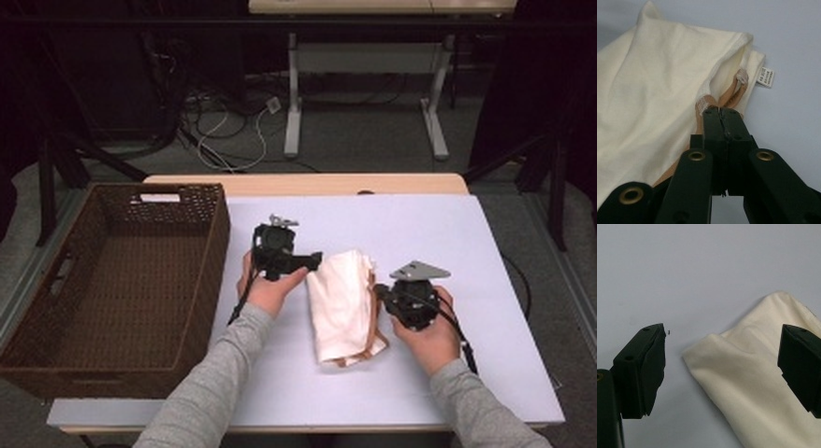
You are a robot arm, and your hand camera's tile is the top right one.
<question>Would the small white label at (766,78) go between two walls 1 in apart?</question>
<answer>Yes.</answer>
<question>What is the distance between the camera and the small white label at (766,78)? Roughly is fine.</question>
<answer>Looks like 7 in.</answer>
